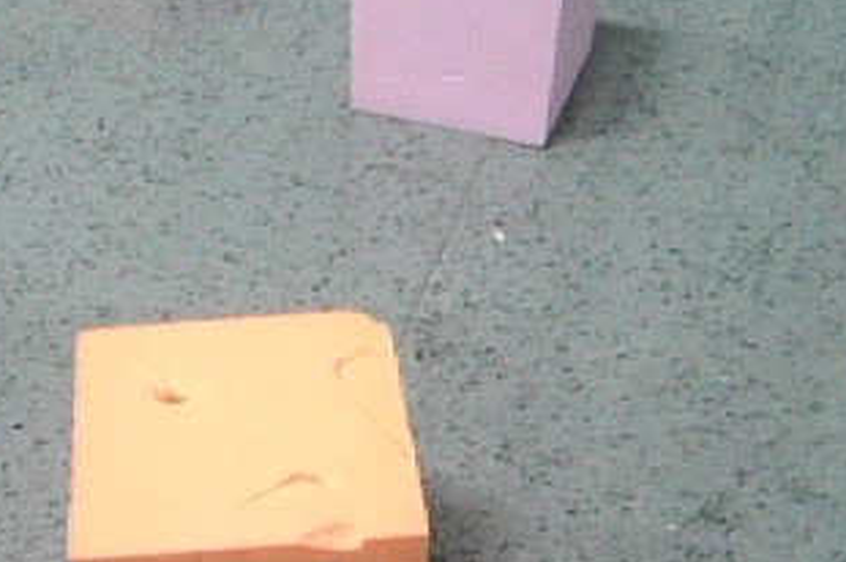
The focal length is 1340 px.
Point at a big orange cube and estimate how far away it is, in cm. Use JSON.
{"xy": [246, 465], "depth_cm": 24.3}
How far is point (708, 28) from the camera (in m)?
0.451
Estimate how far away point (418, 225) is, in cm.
38.4
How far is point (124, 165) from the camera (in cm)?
40.9
